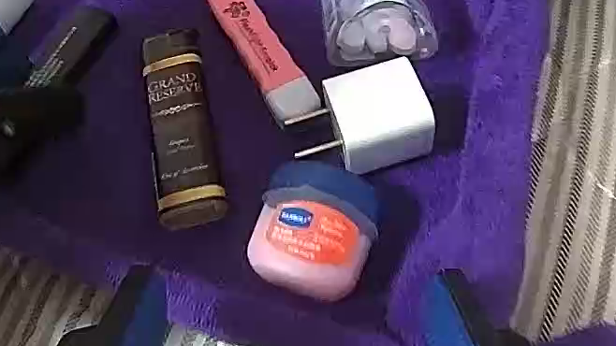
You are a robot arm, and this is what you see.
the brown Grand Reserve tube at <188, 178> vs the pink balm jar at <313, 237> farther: brown Grand Reserve tube
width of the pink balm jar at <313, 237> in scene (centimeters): 3
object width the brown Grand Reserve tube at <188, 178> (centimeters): 2
